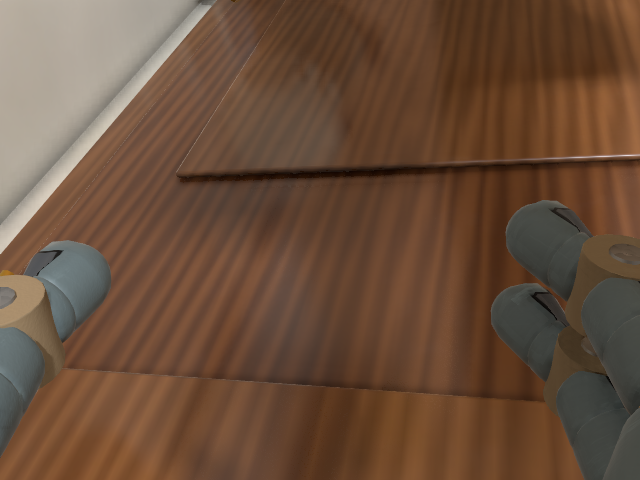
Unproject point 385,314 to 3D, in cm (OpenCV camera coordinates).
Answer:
(4.9, 5.6, 43.3)

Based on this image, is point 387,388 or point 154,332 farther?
point 154,332

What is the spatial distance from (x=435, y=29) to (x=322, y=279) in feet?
1.495

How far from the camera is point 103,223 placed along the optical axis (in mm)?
595

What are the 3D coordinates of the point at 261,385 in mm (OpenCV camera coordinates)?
(-40, 100, 397)

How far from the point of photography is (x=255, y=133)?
2.153 feet

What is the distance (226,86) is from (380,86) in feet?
0.734

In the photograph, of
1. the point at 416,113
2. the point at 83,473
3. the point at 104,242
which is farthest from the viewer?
the point at 416,113

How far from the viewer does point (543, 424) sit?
0.338m

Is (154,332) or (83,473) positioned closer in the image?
(83,473)

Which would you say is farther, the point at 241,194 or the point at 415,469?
the point at 241,194

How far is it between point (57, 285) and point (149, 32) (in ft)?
3.379

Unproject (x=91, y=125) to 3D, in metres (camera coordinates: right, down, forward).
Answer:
(-0.345, -0.173, 0.871)

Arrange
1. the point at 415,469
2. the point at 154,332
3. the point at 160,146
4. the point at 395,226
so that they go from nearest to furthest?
the point at 415,469
the point at 154,332
the point at 395,226
the point at 160,146

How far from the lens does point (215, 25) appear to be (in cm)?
100.2

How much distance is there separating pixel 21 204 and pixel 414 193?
51.2cm

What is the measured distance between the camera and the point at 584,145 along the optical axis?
52.4cm

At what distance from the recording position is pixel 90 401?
41.6cm

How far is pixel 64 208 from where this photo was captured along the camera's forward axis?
0.655 m

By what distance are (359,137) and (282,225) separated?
141mm

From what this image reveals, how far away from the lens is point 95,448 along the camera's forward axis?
0.386 metres

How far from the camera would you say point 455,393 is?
37.3 centimetres

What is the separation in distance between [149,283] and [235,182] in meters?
0.149
